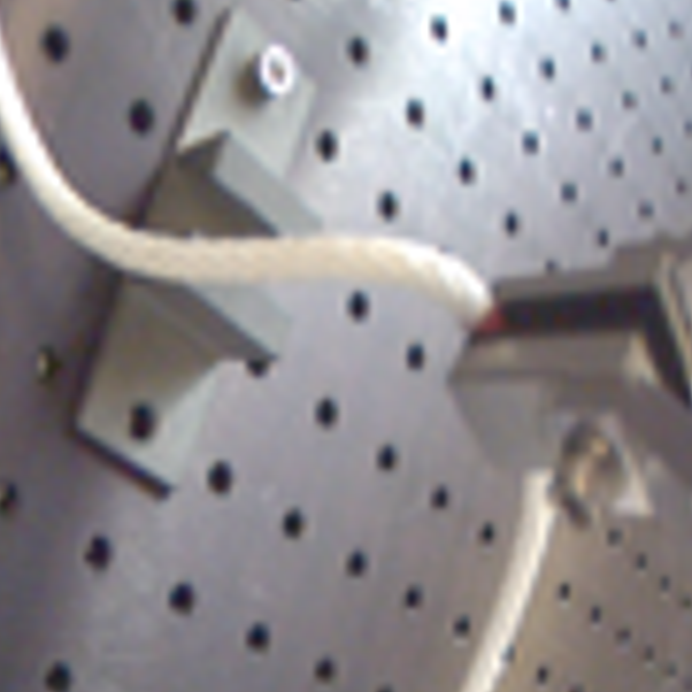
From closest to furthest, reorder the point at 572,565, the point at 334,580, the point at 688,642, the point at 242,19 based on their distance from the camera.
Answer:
the point at 242,19 < the point at 334,580 < the point at 572,565 < the point at 688,642

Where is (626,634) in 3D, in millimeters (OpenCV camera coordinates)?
(120, 92, 322)

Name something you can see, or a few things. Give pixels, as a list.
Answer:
- grey clip [180,296]
- cable [73,203]

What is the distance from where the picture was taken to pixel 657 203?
13.05 inches

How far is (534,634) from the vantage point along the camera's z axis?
280mm

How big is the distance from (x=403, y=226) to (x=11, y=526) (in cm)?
12.8

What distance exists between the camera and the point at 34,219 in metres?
0.169

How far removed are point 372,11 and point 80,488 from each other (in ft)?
0.429

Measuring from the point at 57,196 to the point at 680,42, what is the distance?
30.1 cm

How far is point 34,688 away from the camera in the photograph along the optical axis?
169 millimetres

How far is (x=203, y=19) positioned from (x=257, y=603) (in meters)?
0.114

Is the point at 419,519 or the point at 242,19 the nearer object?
the point at 242,19

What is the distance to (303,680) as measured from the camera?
0.216m

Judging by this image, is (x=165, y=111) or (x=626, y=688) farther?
(x=626, y=688)

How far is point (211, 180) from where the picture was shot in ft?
0.555

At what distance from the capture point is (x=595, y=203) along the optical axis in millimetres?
301

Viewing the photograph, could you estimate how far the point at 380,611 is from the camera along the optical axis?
233mm

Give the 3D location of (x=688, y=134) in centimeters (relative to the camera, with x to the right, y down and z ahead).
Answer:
(16.1, -7.5, 35.2)
